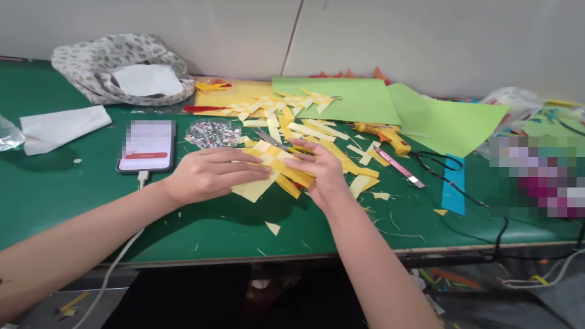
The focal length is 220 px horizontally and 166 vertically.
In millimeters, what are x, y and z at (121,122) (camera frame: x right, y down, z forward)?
(-314, -102, 376)

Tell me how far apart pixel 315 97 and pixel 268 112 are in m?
0.147

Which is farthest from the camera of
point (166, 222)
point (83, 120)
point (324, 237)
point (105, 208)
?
point (83, 120)

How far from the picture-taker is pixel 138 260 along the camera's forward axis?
0.230 metres

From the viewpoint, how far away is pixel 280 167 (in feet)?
0.989

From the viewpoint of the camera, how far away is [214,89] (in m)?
0.528

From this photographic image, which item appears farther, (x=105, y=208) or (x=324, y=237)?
(x=324, y=237)

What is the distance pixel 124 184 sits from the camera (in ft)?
0.964

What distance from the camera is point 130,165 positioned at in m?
0.307

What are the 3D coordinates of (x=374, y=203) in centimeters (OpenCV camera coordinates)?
(12.9, 8.3, 37.3)

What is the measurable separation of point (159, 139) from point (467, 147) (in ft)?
2.155

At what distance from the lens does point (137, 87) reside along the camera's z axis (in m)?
0.398

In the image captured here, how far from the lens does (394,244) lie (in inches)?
12.93

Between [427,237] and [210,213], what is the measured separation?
32.1 centimetres

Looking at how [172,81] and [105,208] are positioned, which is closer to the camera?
[105,208]

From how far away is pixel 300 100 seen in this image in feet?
1.803

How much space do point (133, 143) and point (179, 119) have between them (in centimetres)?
10.8

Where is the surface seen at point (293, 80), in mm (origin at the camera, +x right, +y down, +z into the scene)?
(0, -300, 615)

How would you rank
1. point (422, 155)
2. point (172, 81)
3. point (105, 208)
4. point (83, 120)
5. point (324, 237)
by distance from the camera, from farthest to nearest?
point (422, 155) > point (172, 81) > point (83, 120) > point (324, 237) > point (105, 208)

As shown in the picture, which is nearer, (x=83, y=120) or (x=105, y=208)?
(x=105, y=208)

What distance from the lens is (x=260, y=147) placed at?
30.1cm

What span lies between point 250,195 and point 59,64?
516 millimetres

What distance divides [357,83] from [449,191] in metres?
0.424
